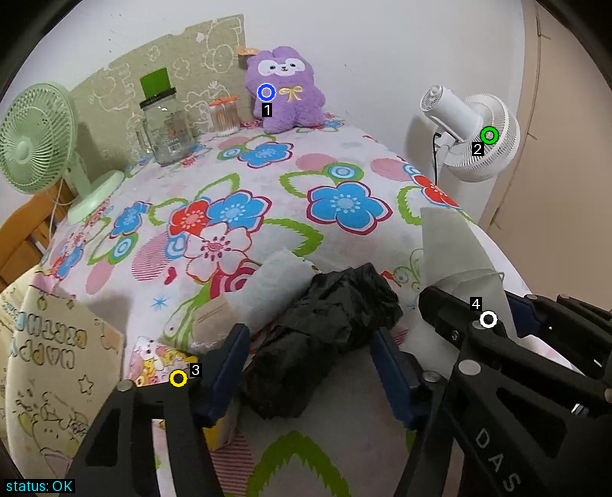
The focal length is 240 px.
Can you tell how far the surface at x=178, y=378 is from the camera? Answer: 6.9 centimeters.
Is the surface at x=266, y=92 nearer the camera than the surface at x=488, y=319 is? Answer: No.
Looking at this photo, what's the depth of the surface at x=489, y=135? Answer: 37.9 centimeters.
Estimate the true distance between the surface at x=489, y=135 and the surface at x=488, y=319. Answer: 59.4 centimeters.
